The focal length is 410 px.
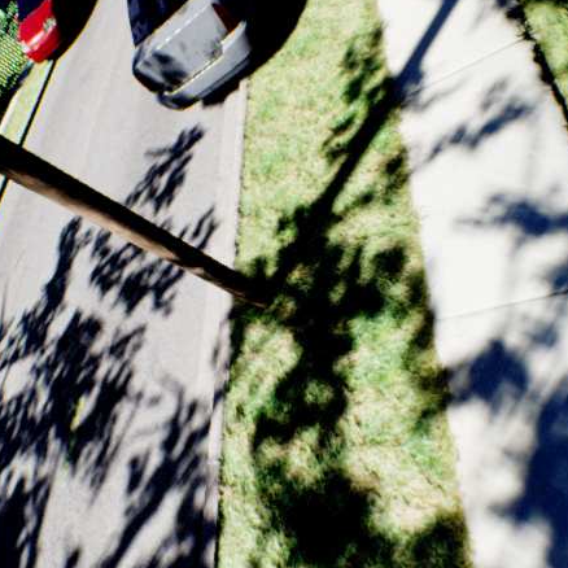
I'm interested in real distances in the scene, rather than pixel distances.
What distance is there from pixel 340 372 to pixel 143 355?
2743 millimetres

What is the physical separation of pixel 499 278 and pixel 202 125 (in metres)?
5.01

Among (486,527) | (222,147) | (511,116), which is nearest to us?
(486,527)

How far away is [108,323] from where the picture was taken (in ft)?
18.7

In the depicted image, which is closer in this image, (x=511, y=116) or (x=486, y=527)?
(x=486, y=527)

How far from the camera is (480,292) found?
2.77 metres

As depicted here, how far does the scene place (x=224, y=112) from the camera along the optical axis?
602cm

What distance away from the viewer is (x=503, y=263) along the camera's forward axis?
9.02 feet

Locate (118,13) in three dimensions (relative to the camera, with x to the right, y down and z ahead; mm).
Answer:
(-4630, -7611, 11710)

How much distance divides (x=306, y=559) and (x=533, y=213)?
9.16 feet

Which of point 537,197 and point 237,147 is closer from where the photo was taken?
point 537,197

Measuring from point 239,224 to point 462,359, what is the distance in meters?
2.80

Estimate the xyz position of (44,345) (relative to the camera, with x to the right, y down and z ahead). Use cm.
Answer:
(-368, 95, 654)

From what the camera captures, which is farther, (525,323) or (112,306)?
(112,306)

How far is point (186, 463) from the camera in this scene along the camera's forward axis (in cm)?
393

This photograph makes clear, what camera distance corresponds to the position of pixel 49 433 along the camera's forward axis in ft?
18.0

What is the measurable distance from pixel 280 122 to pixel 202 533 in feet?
13.9

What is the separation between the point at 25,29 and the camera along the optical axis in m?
13.6

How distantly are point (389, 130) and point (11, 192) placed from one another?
11036mm

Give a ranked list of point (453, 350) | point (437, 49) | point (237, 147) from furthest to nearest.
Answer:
point (237, 147)
point (437, 49)
point (453, 350)

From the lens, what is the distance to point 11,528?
5203mm

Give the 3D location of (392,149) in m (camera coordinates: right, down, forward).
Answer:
(0.98, -1.21, 3.70)

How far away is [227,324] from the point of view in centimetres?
413
